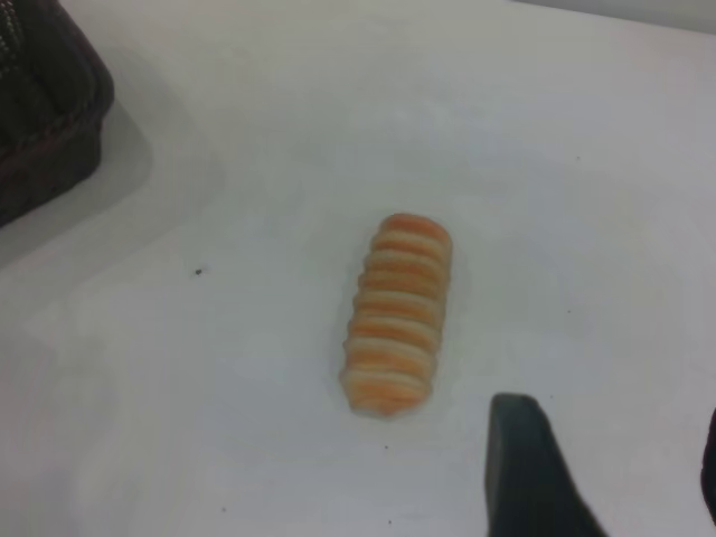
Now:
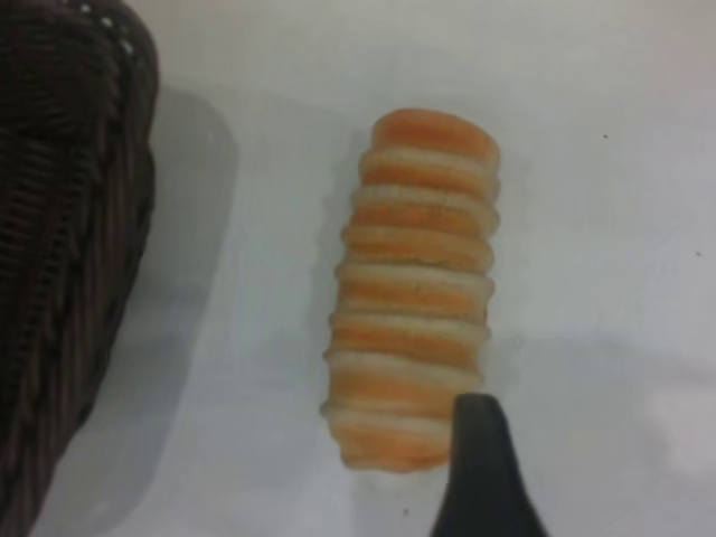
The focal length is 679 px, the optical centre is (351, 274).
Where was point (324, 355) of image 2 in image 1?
[343, 343]
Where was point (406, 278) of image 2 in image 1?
[395, 298]
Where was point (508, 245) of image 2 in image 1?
[457, 298]
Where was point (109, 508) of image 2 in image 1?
[200, 439]
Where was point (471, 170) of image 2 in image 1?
[434, 246]
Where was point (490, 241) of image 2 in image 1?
[445, 290]
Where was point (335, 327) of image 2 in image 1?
[351, 327]
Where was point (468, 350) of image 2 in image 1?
[429, 342]
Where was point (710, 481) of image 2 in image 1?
[578, 441]
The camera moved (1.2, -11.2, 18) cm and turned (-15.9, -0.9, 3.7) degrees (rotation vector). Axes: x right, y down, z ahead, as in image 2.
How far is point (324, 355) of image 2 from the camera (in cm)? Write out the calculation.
In image 1: (343, 343)
Lens distortion: small
Without the rotation = (343, 343) rotated by (15.9, 0.9, -3.7) degrees = (352, 153)
Parallax in y = 153 - 355 = -202 px
Pixels from centre = 153 - 274 = -121 px
Depth = (focal length × move down - pixels from centre × move ahead) / parallax = (679 × (-11.2) - (-121) × 18) / (-202) = (-7604.8 - (-2178)) / (-202) = -5426.8 / (-202) = 26.9 cm
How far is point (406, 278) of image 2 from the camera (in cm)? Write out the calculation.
In image 1: (395, 298)
Lens distortion: small
Without the rotation = (395, 298) rotated by (15.9, 0.9, -3.7) degrees = (403, 103)
Parallax in y = 103 - 278 = -175 px
Pixels from centre = 103 - 274 = -171 px
Depth = (focal length × move down - pixels from centre × move ahead) / parallax = (679 × (-11.2) - (-171) × 18) / (-175) = (-7604.8 - (-3078)) / (-175) = -4526.8 / (-175) = 25.9 cm
